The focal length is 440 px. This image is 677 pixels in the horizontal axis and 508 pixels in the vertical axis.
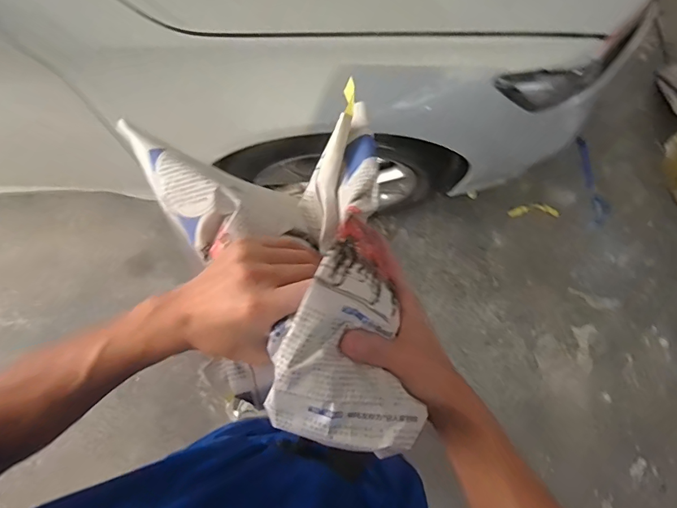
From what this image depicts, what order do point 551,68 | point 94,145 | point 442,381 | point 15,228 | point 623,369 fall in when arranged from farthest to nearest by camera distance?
1. point 15,228
2. point 623,369
3. point 94,145
4. point 551,68
5. point 442,381

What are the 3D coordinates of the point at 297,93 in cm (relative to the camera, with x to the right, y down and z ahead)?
(-8.6, -33.7, 91.5)

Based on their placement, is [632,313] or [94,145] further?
[632,313]

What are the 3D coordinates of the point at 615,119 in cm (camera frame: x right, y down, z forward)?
(102.3, -49.7, 161.5)

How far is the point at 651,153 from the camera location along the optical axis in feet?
5.085

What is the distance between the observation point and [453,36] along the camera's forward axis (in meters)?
0.864

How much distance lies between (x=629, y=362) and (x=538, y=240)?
0.488m

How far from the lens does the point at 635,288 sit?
1452 millimetres

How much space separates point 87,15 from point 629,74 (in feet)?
5.801

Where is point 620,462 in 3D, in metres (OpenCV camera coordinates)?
(0.903, 0.666, 1.396)

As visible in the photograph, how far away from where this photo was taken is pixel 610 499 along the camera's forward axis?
137.3 cm

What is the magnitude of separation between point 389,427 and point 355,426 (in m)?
0.024

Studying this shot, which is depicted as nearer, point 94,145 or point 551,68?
point 551,68

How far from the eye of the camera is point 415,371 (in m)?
0.329

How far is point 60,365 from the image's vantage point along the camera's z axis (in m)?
0.334

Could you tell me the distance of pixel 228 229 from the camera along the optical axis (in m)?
0.354

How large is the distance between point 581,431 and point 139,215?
1.661 metres

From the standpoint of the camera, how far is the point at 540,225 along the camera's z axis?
155.4 cm

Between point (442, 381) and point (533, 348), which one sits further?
point (533, 348)

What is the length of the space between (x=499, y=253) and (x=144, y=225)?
1238 mm

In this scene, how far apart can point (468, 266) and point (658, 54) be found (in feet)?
3.601

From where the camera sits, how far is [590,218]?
5.057 feet

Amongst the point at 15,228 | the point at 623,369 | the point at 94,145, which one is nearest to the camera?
the point at 94,145
